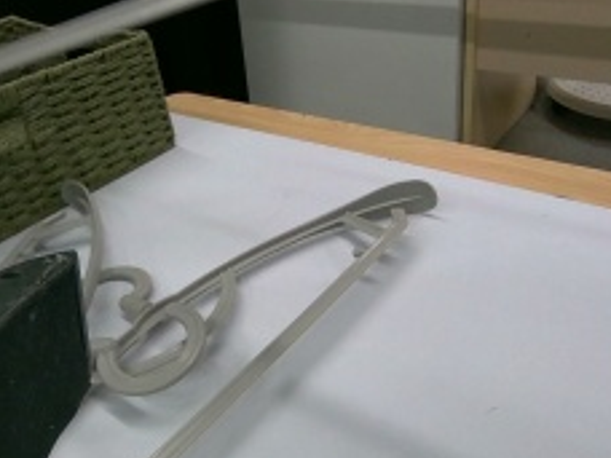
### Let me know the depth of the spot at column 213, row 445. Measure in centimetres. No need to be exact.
30 cm

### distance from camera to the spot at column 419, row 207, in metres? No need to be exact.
0.45 m

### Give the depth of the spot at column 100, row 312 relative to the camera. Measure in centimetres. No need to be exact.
40 cm

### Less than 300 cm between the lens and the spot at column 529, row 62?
yep

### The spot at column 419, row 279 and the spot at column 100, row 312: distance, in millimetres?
220 mm

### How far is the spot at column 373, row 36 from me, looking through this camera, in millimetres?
1624 mm

